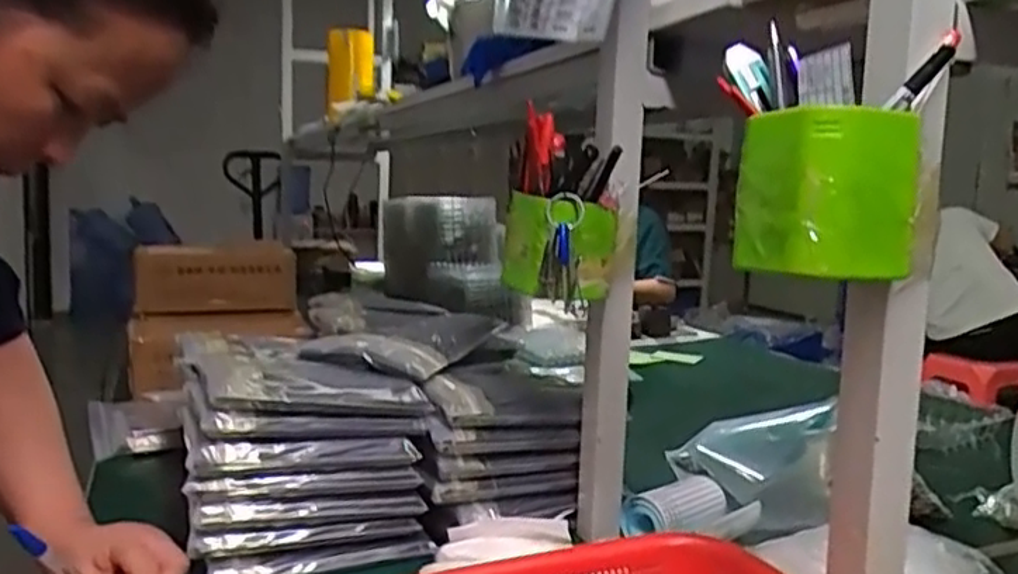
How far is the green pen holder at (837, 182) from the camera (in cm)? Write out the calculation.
Endpoints: (736, 190), (918, 190)
Physical size ≈ 9.2 cm
Size in the image = 918 − 736 = 182 px
Focal length ≈ 810 px
Depth = focal length × physical size ÷ size in the image = 810 × 9.2 ÷ 182 = 40.9 cm
